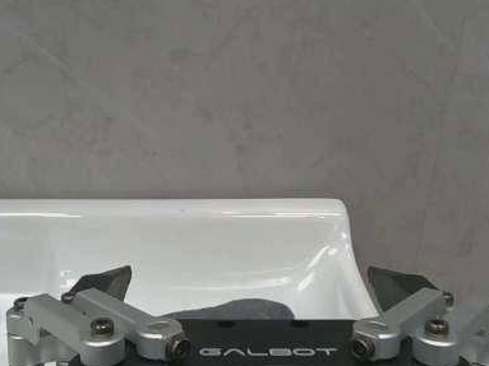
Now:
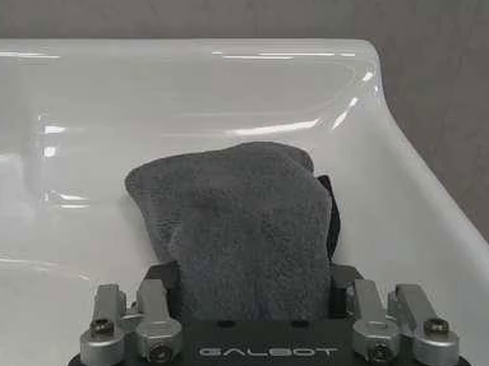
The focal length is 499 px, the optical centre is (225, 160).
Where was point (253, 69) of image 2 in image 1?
[243, 226]
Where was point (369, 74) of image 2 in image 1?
[340, 229]
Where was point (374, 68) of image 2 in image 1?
[344, 223]
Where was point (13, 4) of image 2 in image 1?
[47, 172]
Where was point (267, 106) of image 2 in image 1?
[254, 257]
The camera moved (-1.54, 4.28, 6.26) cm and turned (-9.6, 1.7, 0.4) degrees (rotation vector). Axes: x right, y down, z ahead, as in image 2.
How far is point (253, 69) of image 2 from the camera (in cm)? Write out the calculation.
Match in image 1: (243, 226)
Lens distortion: small
Without the rotation = (243, 226) rotated by (9.6, -1.7, -0.4) degrees = (228, 142)
Shift in y = 142 − 69 = 73 px
Pixels from centre = 142 − 160 = -18 px
Depth = (focal length × move down − pixels from centre × move ahead) / shift = (499 × 4.28 − (-18) × 6.26) / 73 = (2135.72 − (-112.68)) / 73 = 2248.4 / 73 = 30.8 cm
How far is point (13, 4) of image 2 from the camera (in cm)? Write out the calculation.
Match in image 1: (47, 172)
Lens distortion: small
Without the rotation = (47, 172) rotated by (9.6, -1.7, -0.4) degrees = (28, 89)
Shift in y = 89 − 4 = 85 px
Pixels from centre = 89 − 160 = -71 px
Depth = (focal length × move down − pixels from centre × move ahead) / shift = (499 × 4.28 − (-71) × 6.26) / 85 = (2135.72 − (-444.46)) / 85 = 2580.18 / 85 = 30.4 cm
